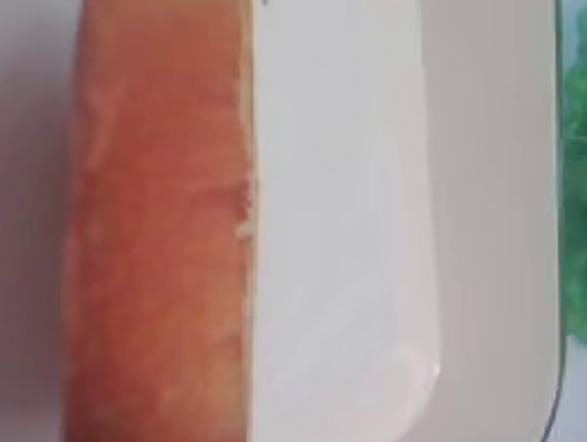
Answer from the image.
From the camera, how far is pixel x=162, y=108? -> Approx. 3.6 inches.
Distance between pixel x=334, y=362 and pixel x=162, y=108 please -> Approx. 5.8 inches.
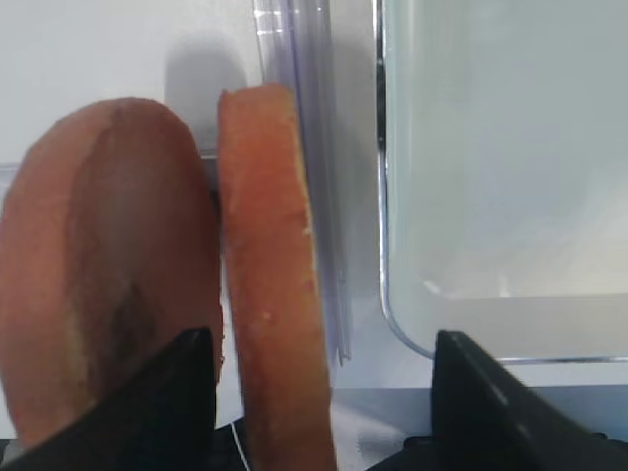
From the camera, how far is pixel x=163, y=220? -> Approx. 5.4 inches.
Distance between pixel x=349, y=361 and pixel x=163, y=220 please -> Approx. 4.5 inches.
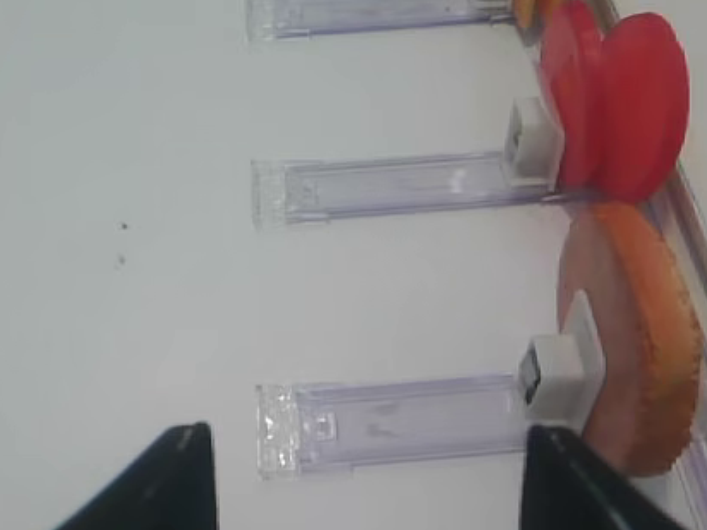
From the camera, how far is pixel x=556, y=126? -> Approx. 14.9 inches.
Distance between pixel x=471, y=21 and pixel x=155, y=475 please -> Approx. 17.3 inches.
